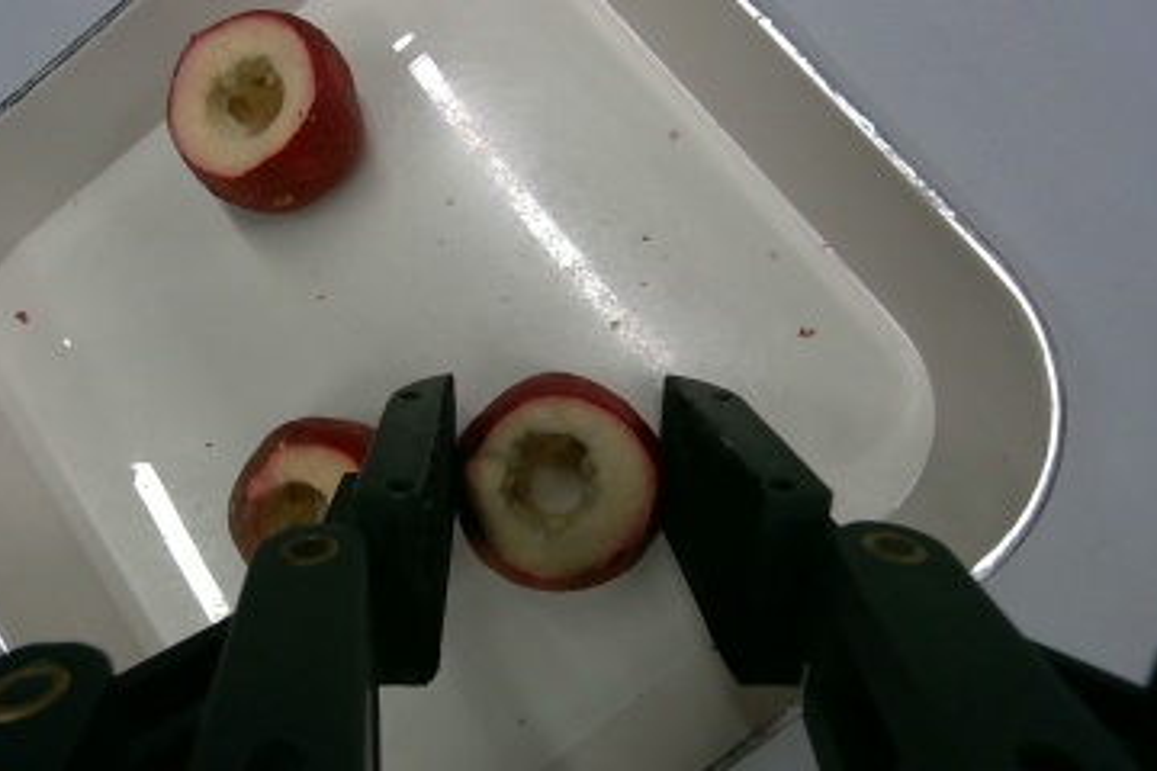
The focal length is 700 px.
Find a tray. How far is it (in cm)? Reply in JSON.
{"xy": [628, 213], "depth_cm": 11.6}
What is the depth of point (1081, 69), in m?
0.110
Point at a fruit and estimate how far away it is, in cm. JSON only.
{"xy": [261, 110], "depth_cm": 11.3}
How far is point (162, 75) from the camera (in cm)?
12.8
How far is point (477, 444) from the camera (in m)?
0.085
